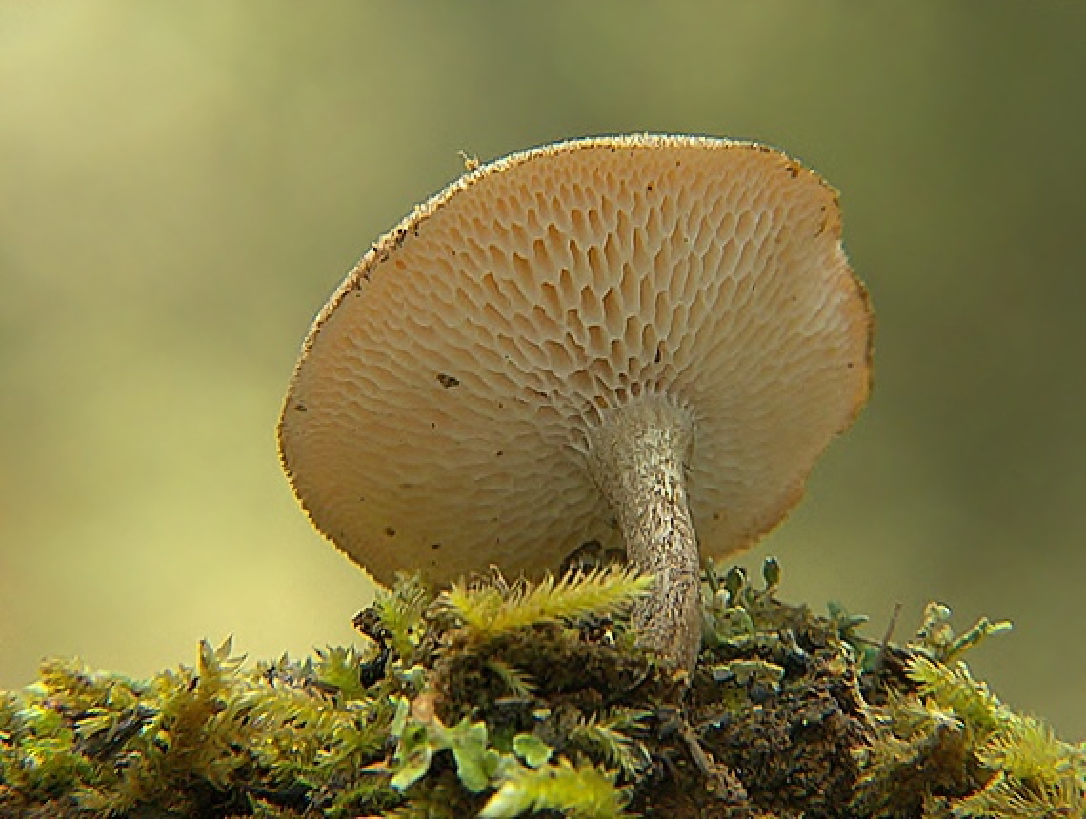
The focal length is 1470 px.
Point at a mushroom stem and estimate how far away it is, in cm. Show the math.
Position in the image: (654, 517)
Edges: (633, 402), (683, 667)
Span in the image = sqrt((683 - 633)**2 + (667 - 402)**2) = 270 px
Real span ~ 2.0 cm
Distance from the camera = focal length * real span / span in the image = 1470 * 2.0 / 270 = 10.9 cm
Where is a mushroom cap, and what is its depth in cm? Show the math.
Position in the image: (570, 347)
Edges: (284, 456), (844, 261)
Span in the image = sqrt((844 - 284)**2 + (456 - 261)**2) = 593 px
Real span ~ 4.7 cm
Distance from the camera = focal length * real span / span in the image = 1470 * 4.7 / 593 = 11.7 cm
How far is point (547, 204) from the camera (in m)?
0.105
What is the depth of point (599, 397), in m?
0.117
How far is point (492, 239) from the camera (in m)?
0.105
